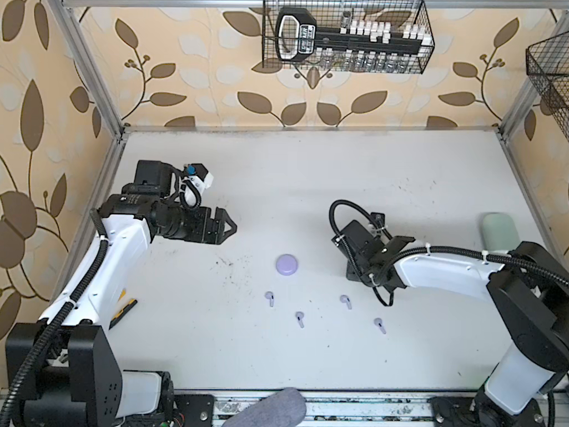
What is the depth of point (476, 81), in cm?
112.8
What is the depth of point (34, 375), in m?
0.414
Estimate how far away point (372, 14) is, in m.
0.952
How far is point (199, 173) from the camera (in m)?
0.773
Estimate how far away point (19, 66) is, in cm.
83.6
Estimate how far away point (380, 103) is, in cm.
119.7
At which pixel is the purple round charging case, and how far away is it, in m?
(286, 264), 0.941 m
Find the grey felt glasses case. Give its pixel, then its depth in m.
(280, 411), 0.728 m
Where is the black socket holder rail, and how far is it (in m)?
(300, 36), 0.849 m
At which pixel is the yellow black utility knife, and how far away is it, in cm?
(134, 301), 89.2 cm
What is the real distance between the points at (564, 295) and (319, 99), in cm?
81.6
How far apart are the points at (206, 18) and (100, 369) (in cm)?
80.3
